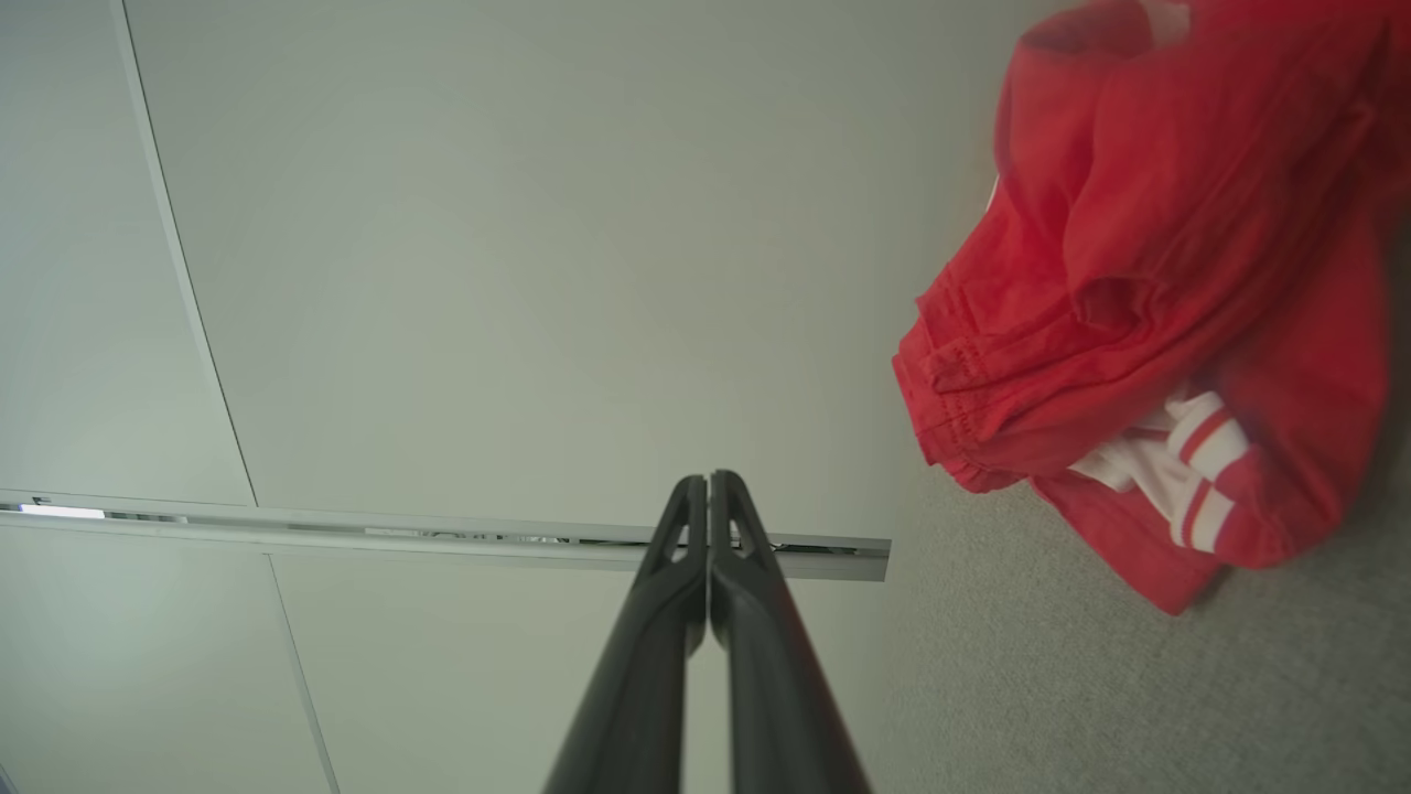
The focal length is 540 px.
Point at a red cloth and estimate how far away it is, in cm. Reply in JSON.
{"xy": [1163, 266], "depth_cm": 12.2}
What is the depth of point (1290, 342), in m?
0.126
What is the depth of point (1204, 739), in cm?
15.2
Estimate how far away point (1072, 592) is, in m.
0.214
